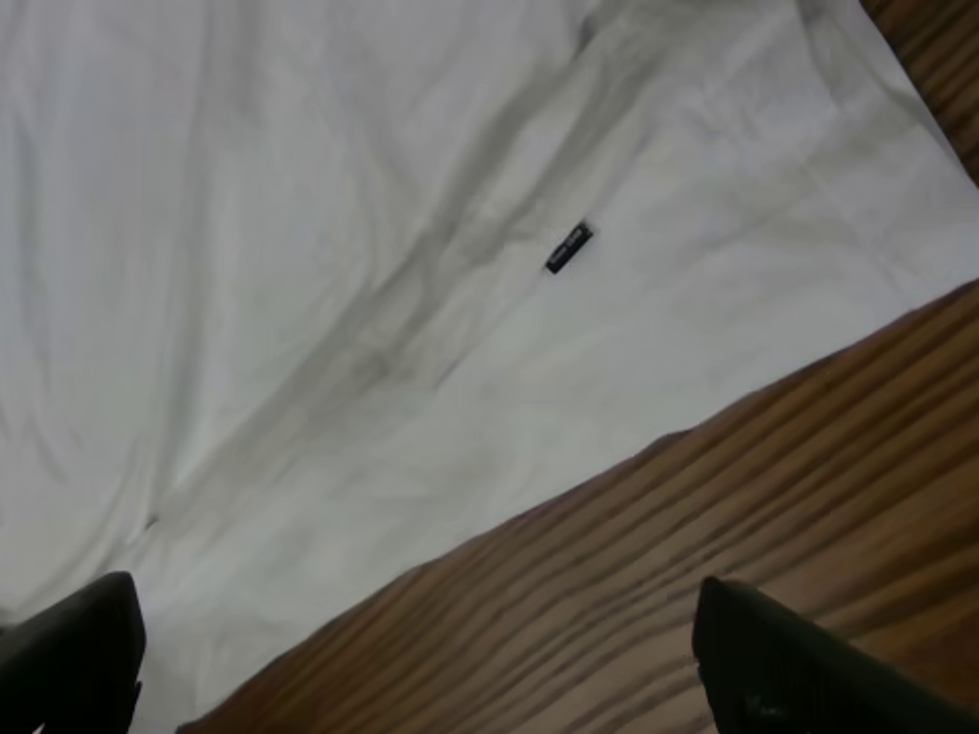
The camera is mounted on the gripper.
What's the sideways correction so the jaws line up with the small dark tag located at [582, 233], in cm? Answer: 4.4 centimetres right, more or less.
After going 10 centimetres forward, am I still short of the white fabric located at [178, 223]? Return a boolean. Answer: True
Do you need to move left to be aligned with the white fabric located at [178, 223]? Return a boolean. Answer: True
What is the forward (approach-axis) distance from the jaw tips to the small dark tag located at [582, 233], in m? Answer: 0.124 metres ahead.
